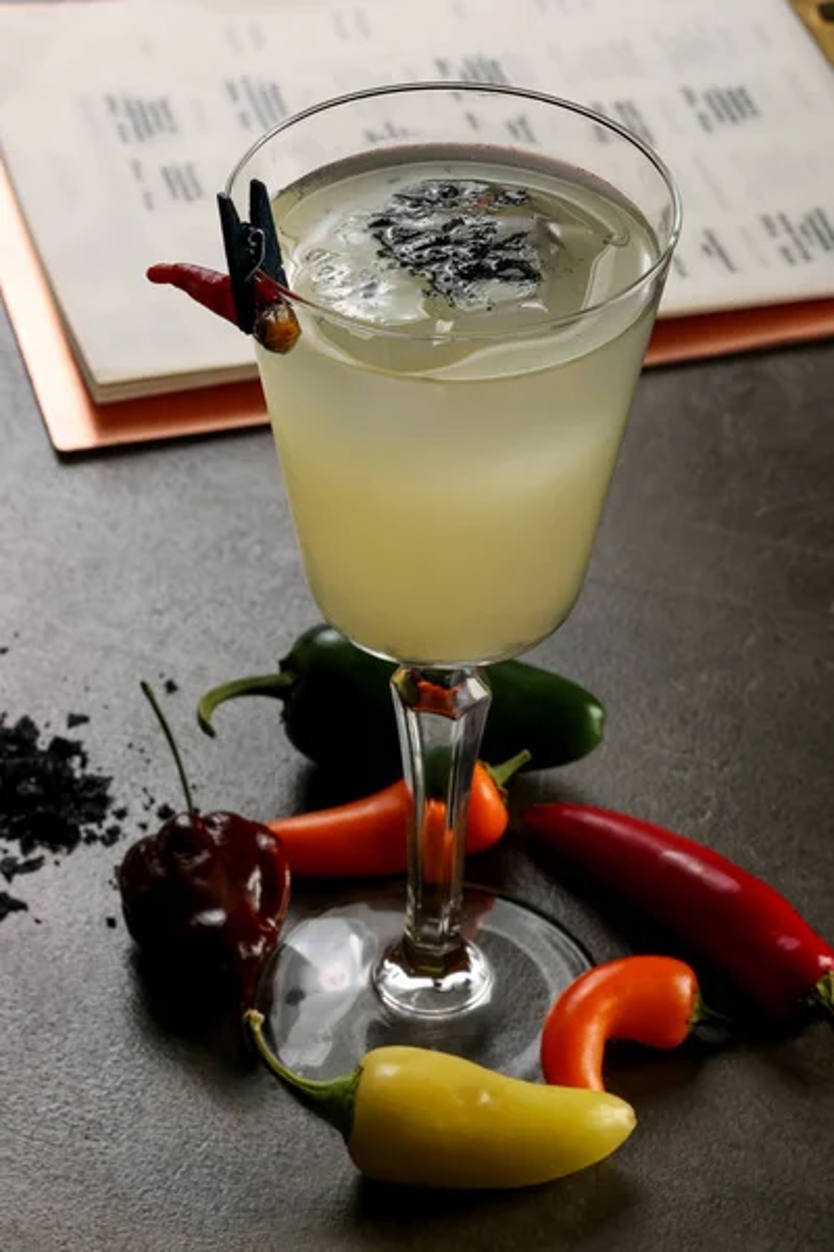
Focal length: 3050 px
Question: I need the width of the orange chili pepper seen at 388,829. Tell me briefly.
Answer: It's about 1.8 cm across.

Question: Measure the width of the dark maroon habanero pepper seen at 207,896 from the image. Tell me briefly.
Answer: About 3.5 cm, judging by the image.

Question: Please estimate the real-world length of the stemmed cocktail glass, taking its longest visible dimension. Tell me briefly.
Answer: Probably 18.1 cm.

